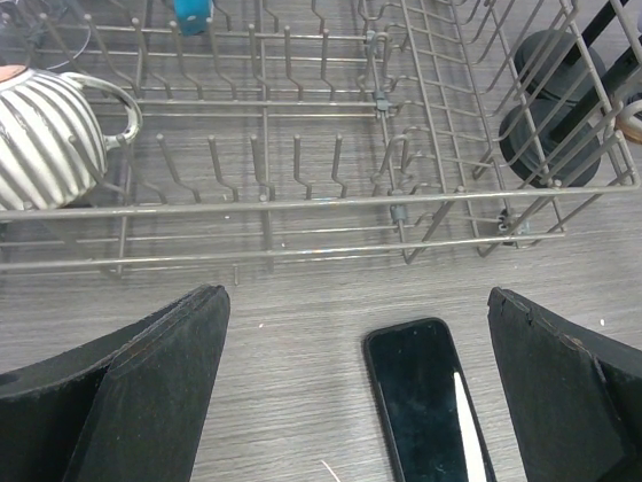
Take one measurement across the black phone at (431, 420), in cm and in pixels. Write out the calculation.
Actual size ≈ 7.5 cm
Edge pixels: (384, 434), (474, 408)
Apparent size = √((474 - 384)² + (434 - 408)²) = 94 px
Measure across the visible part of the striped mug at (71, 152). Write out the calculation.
Actual size ≈ 8.7 cm
Edge pixels: (71, 74), (71, 201)
Apparent size = 201 - 74 = 127 px
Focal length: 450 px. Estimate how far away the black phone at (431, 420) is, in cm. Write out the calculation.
Distance = focal length × actual size / apparent size = 450 × 7.5 / 94 = 35.9 cm
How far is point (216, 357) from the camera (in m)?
0.14
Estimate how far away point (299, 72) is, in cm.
46.5
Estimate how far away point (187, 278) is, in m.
0.37
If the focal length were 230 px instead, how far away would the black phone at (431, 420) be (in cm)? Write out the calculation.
Distance = focal length × actual size / apparent size = 230 × 7.5 / 94 = 18.4 cm
